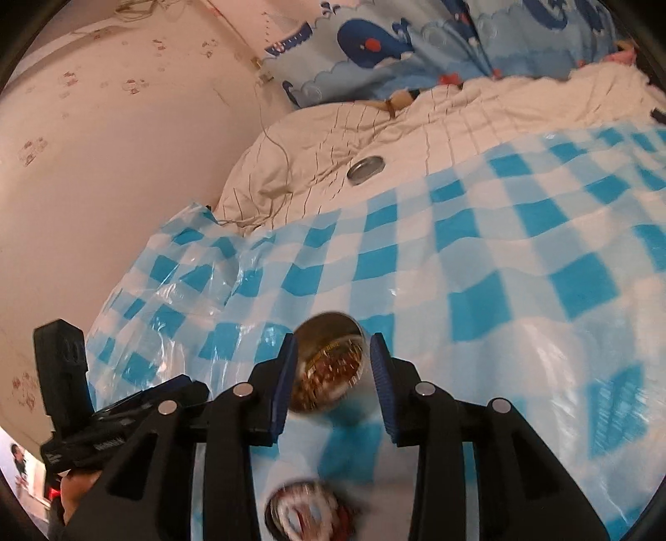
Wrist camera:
The spot at (364,85) vs the spot at (491,415): is the first one nearer the camera?
(A) No
(B) Yes
(A) No
For this image, determine the depth of the spot at (399,223).
(A) 0.206 meters
(B) 0.584 meters
(C) 0.347 meters
(C) 0.347 meters
Please tell me the depth of the spot at (483,271) as seen from the camera.
(A) 0.404 meters
(B) 0.196 meters
(C) 0.281 meters
(D) 0.137 meters
(B) 0.196 meters
Can you tell me whether the spot at (485,85) or the spot at (173,89) is closer to the camera?
(A) the spot at (485,85)
(B) the spot at (173,89)
(A) the spot at (485,85)
depth from camera for the spot at (532,298)
(A) 0.096 meters
(B) 0.368 meters
(C) 0.235 meters
(D) 0.150 meters
(D) 0.150 meters
How far is the spot at (532,298) located from the spot at (485,85)?
(A) 0.747 meters
(B) 1.473 meters
(A) 0.747 meters
